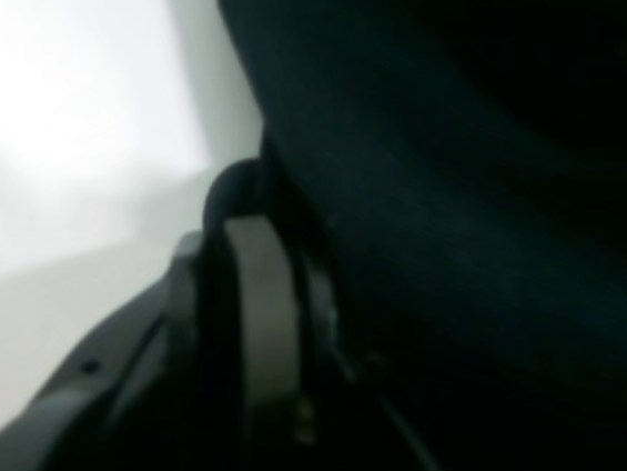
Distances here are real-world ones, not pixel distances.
Input: how far apart the spot at pixel (27,383) and the spot at pixel (159,23)
Output: 7.6 cm
Input: How much distance separates the camera from the spot at pixel (27,383)?
Output: 11.4 cm
Input: whats closer to the camera the spot at pixel (129,342) or the spot at pixel (355,139)
Output: the spot at pixel (129,342)
Input: What depth does the camera see the spot at pixel (283,48) at?
Output: 11.4 cm
Input: In this picture, how far from the camera is the spot at pixel (159,23)?
Output: 12.2 cm
Input: What distance separates the spot at pixel (88,69) from the camera?
Output: 12.0 cm
